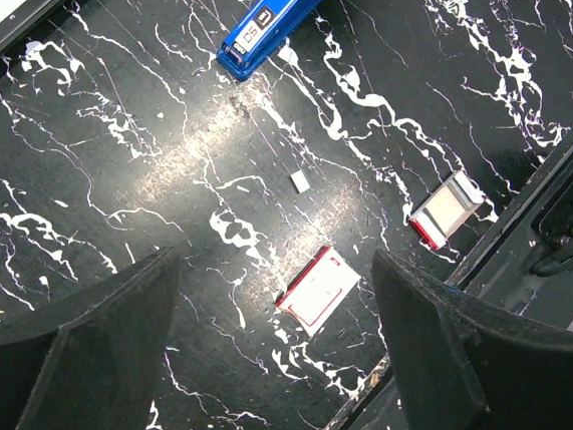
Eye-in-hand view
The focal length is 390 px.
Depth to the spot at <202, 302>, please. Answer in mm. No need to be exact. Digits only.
322
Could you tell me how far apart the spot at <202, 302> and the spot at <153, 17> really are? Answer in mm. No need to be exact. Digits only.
236
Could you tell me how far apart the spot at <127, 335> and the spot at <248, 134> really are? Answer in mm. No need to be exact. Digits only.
255
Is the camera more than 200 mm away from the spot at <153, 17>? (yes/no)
Yes.
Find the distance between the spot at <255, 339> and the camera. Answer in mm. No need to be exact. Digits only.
333
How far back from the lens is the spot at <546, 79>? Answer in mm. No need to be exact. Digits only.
408
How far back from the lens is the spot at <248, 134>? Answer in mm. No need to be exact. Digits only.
332
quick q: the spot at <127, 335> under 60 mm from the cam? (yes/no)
No.
